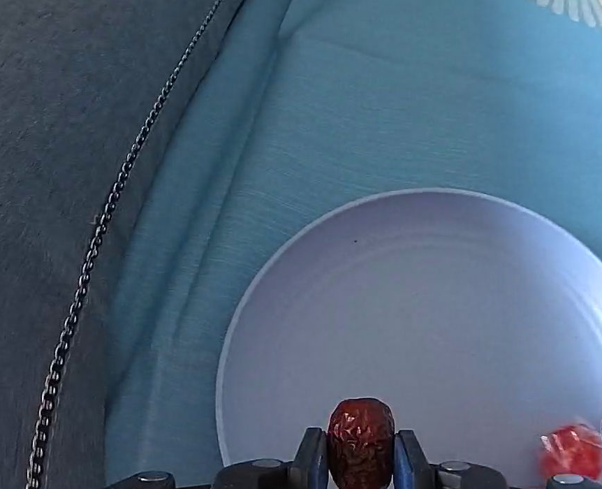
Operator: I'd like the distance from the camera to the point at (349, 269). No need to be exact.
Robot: Depth: 23cm.
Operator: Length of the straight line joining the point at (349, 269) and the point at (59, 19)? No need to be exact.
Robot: Best guess: 17cm.
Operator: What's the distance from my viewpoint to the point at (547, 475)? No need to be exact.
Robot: I'd estimate 18cm.
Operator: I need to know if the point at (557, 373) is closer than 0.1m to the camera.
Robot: nope
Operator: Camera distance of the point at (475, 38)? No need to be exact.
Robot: It's 34cm away.
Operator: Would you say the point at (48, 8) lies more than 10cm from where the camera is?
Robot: yep
